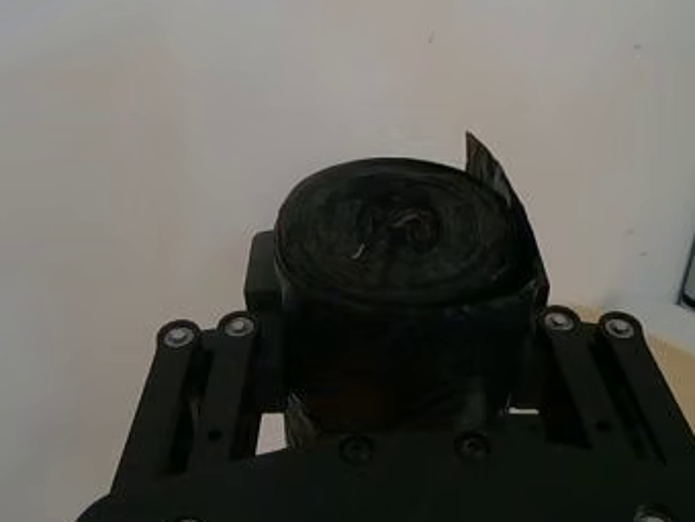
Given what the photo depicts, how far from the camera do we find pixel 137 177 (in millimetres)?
278

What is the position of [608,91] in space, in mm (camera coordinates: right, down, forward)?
(164, -106, 492)

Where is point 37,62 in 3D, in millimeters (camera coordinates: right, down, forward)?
(-91, -58, 233)

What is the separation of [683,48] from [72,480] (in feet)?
1.545

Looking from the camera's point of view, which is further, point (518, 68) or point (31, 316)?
point (518, 68)

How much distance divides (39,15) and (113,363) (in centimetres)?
14.2

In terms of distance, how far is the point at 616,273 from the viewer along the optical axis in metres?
0.646

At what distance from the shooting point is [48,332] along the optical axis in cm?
28.9

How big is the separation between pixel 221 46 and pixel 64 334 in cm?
11.7

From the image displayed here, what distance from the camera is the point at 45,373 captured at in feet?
0.978

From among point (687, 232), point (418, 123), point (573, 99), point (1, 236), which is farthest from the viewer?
point (687, 232)

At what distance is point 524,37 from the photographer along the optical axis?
396 mm

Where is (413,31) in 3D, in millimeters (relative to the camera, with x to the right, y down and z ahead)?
(29, -98, 338)

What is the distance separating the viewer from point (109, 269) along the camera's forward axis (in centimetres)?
29.2

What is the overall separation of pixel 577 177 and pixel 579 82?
83mm

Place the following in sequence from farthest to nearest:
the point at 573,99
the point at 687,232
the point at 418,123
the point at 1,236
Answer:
the point at 687,232
the point at 573,99
the point at 418,123
the point at 1,236

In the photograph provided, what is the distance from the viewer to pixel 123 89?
0.256 meters

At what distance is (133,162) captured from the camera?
10.81 inches

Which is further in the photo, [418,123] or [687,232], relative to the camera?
[687,232]

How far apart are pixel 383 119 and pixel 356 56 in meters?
0.039

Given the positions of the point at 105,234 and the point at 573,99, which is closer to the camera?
the point at 105,234

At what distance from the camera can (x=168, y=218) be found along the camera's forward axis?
297 millimetres

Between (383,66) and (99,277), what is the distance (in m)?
0.143
